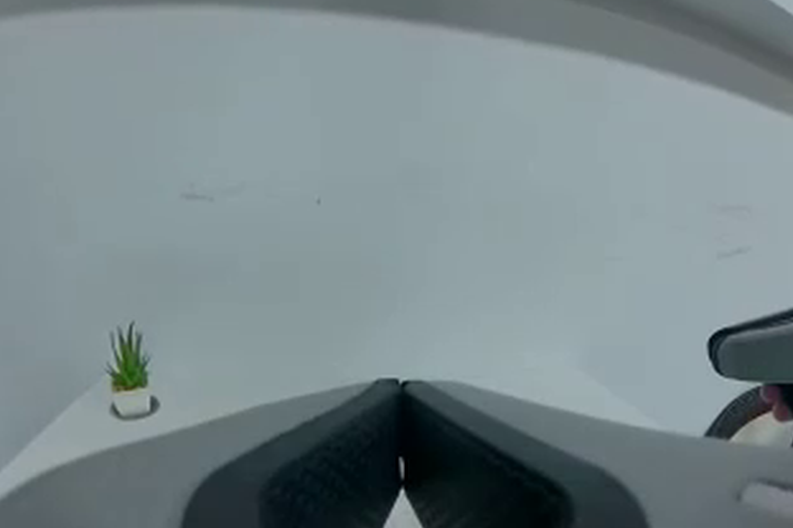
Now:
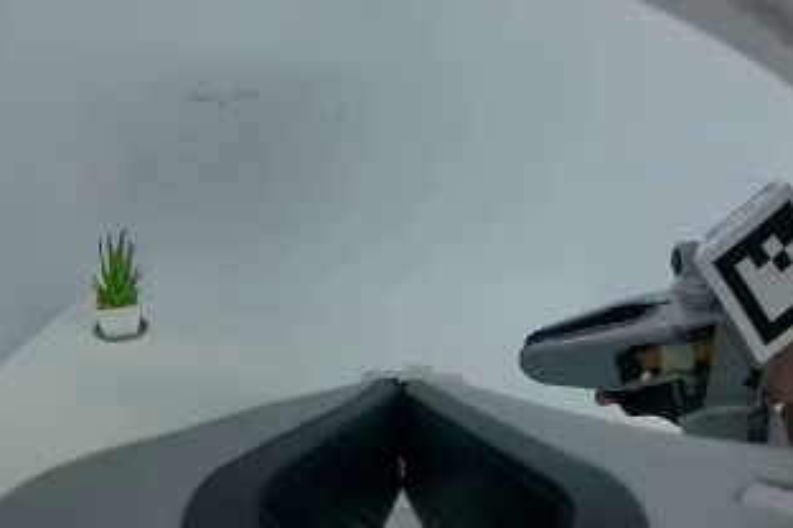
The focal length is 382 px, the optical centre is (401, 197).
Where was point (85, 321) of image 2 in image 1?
[101, 402]
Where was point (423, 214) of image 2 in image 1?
[404, 287]
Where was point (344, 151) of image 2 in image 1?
[325, 237]
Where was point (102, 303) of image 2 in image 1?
[117, 386]
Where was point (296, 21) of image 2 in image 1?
[271, 124]
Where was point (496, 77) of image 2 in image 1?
[460, 153]
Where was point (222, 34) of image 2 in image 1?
[207, 141]
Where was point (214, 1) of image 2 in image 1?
[198, 111]
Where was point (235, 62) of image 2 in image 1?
[220, 165]
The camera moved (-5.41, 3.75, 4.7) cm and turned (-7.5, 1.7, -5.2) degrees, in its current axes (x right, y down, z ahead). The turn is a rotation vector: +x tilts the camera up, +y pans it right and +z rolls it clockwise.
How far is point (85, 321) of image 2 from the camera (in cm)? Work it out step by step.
Match in image 1: (101, 402)
Lens distortion: too large to triangulate
Estimated depth ≈ 39.0 cm
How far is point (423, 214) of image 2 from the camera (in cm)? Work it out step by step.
Match in image 1: (404, 287)
Lens distortion: small
Without the rotation = (404, 287) rotated by (7.5, -1.7, 5.2) degrees = (387, 235)
Shift in x = 387 - 423 = -36 px
Pixels from centre = 387 - 401 = -14 px
Depth = (focal length × move right - pixels from centre × move ahead) / shift = (382 × (-5.41) - (-14) × 4.7) / (-36) = (-2066.62 - (-65.8)) / (-36) = -2000.82 / (-36) = 55.6 cm
